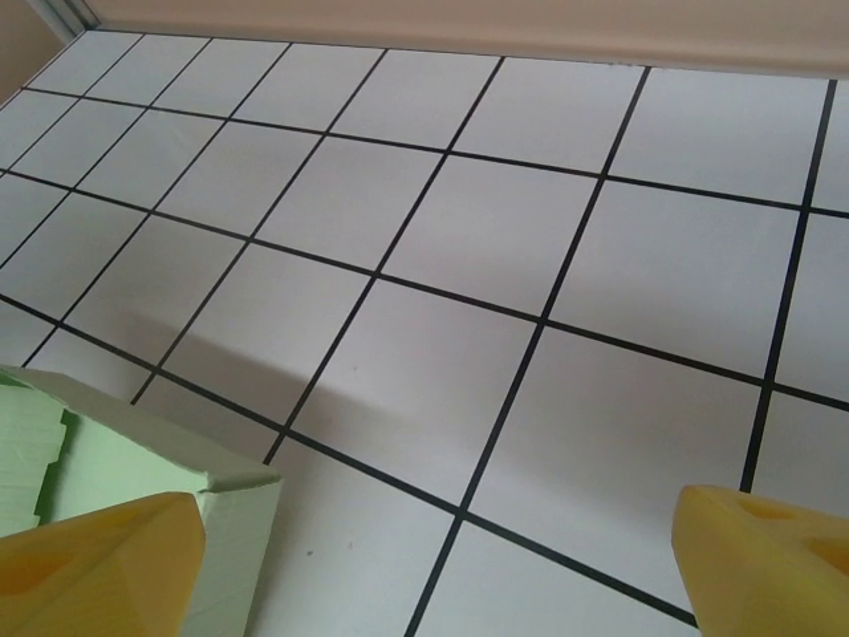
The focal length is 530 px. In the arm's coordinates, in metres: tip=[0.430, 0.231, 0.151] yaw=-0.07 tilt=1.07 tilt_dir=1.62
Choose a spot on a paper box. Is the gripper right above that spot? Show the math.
Paper box: pixel (122, 454)
Where the gripper would land: (513, 604)
Offset right in the picture ≈ -0.184 m
Offset up in the picture ≈ 0.071 m
Picture right, in the arm's axes = (cos(yaw), sin(yaw)) = (cos(-0.07), sin(-0.07)) = (0.998, -0.070)
Picture up, in the arm's axes = (-sin(yaw), cos(yaw)) = (0.070, 0.998)
Move = offset right × picture right + offset up × picture up = -0.184 × (0.998, -0.070) + 0.071 × (0.070, 0.998) = (-0.179, 0.084) m
Goal = tip + move = (0.430, 0.231) + (-0.179, 0.084) = (0.251, 0.315) m
Distance to move = √((-0.179)² + 0.084²) = 0.198 m
Lined up (within 0.02 m)? 0.198 ≥ 0.02, so no
